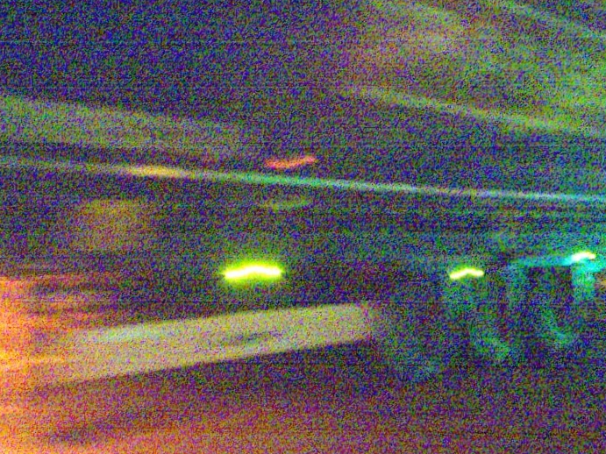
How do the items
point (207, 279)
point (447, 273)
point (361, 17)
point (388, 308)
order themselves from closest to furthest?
point (207, 279)
point (361, 17)
point (388, 308)
point (447, 273)

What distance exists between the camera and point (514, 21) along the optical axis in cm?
894

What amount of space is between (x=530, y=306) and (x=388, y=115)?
3151 mm

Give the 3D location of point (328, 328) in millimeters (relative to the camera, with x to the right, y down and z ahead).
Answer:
(173, 744, 6827)

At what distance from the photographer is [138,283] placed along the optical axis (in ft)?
19.4

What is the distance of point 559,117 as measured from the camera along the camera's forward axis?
9.63 m

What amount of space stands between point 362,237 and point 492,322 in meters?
2.31

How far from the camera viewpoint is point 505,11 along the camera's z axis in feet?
28.8

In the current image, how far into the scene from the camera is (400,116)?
24.1ft

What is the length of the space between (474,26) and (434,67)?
830 millimetres

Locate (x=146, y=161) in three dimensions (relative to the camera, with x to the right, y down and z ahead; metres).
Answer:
(-0.93, -0.37, 5.12)

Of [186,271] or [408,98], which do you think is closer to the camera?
[186,271]

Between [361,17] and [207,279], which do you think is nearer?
[207,279]

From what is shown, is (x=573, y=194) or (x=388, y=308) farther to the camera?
(x=573, y=194)

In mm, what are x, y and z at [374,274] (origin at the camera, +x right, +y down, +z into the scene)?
(577, 394, 7753)

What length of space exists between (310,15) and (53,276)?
271 cm

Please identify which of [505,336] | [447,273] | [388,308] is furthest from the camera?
[505,336]

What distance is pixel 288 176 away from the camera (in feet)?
20.4

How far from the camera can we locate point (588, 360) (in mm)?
9267

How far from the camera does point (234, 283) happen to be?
6519 millimetres

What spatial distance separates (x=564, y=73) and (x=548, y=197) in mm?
1333

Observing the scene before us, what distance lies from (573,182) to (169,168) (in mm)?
5898

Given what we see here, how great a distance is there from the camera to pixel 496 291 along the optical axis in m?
8.82
